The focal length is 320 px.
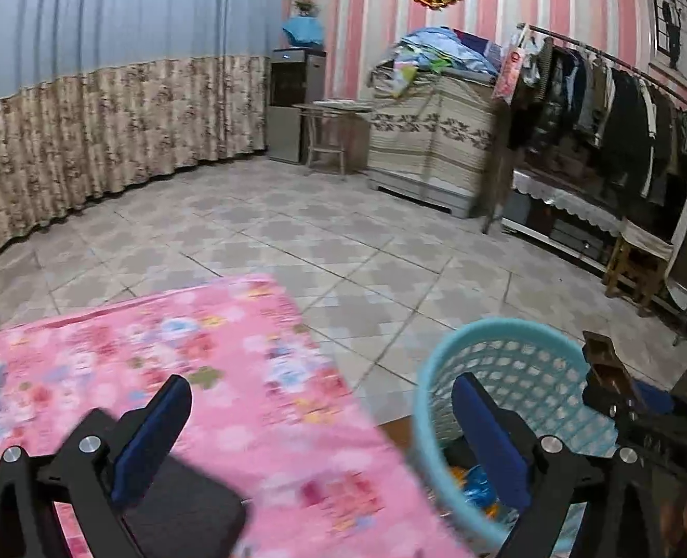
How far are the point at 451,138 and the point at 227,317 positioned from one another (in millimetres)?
1809

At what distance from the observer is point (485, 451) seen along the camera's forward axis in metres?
0.079

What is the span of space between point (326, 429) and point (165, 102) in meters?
2.509

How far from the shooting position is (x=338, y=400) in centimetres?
24.9

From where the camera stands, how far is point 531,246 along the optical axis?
1745mm

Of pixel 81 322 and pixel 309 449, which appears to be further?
pixel 81 322

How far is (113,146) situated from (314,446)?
7.768 ft

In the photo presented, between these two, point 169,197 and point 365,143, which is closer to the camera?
point 169,197

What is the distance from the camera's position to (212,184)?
2.054m

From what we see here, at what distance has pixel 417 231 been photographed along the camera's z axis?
168.5 cm

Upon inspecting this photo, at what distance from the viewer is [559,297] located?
129.9cm

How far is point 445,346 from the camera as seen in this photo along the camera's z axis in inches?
10.66

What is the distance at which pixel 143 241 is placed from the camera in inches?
53.22

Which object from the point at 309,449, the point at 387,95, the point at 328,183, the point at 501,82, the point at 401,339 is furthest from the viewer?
the point at 328,183

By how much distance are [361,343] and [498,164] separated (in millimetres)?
1602

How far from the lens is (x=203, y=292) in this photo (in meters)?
0.339

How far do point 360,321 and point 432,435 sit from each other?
33.28 inches

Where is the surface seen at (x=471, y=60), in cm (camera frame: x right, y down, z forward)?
(77.1, -128.0, 144.9)

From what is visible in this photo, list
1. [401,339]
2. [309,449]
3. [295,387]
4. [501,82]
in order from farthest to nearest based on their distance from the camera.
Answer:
[501,82]
[401,339]
[295,387]
[309,449]

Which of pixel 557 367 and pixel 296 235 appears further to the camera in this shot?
pixel 296 235

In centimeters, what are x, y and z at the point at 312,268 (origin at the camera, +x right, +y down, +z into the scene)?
(-12.5, -4.3, 128.2)

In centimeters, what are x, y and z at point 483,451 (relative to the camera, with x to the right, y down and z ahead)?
(4.3, 5.1, 8.0)

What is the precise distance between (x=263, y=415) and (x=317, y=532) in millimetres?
99
